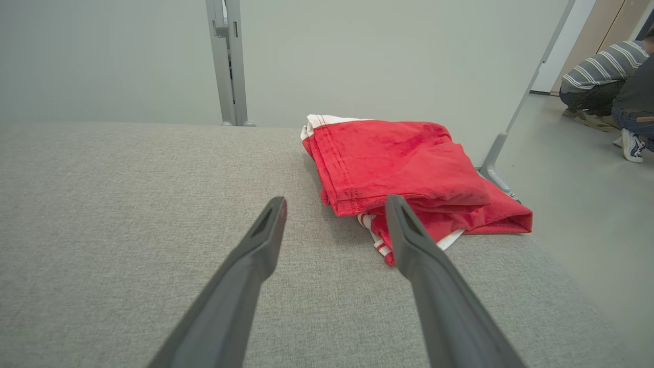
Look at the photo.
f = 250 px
Question: I'm trying to figure out if the spot at pixel x=208, y=147 or the spot at pixel x=53, y=79 is closer to the camera. Which? Tell me briefly.
Answer: The spot at pixel x=208, y=147 is nearer.

Question: depth of the spot at pixel x=278, y=97
Answer in centimetres. Tell me briefly.
Answer: 74.7 cm, roughly.

Question: how far away is the spot at pixel x=66, y=290 from the spot at pixel x=301, y=302
Answer in centimetres. Tell me briefly.
Answer: 16.9 cm or so.

